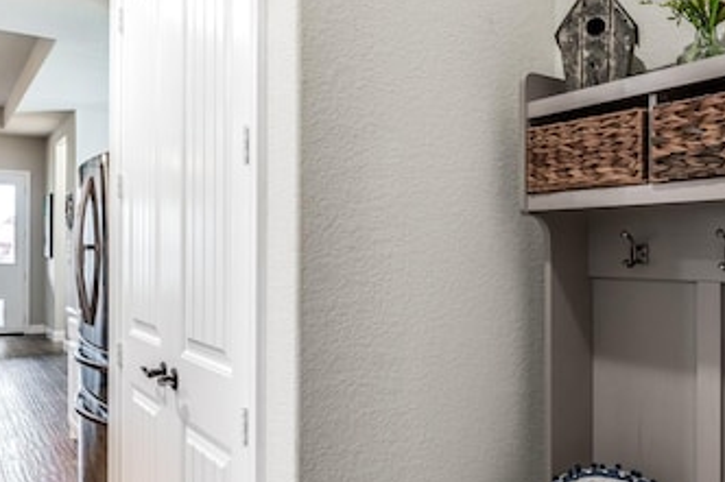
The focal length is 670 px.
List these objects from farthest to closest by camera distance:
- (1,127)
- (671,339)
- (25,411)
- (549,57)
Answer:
(1,127)
(25,411)
(549,57)
(671,339)

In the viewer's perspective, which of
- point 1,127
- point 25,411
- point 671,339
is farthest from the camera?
point 1,127

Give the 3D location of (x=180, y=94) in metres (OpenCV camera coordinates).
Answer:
(-0.51, -0.41, 1.95)

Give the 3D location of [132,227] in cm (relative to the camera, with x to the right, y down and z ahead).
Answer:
(-80, -4, 238)

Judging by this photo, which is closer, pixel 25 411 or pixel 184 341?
pixel 184 341

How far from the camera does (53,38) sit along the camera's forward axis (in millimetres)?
5030

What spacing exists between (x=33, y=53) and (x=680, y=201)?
6094 millimetres

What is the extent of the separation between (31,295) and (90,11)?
254 inches

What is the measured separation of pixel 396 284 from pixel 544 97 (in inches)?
22.2

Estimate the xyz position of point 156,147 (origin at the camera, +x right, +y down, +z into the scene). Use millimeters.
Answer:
(-644, -290, 2162)

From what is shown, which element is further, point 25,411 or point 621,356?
point 25,411

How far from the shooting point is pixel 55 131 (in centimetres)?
908

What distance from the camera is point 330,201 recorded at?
1342 mm

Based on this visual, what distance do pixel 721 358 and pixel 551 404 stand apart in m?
0.39

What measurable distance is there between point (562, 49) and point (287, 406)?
99 cm

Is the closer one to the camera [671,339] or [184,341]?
[671,339]

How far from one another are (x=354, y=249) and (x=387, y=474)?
0.48 m

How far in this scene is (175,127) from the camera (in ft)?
6.49

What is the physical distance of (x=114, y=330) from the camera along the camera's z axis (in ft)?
8.23

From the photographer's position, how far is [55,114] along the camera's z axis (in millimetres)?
8395

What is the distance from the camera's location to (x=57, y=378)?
665cm

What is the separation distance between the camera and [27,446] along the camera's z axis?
4.40m

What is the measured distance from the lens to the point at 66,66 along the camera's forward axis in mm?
5682
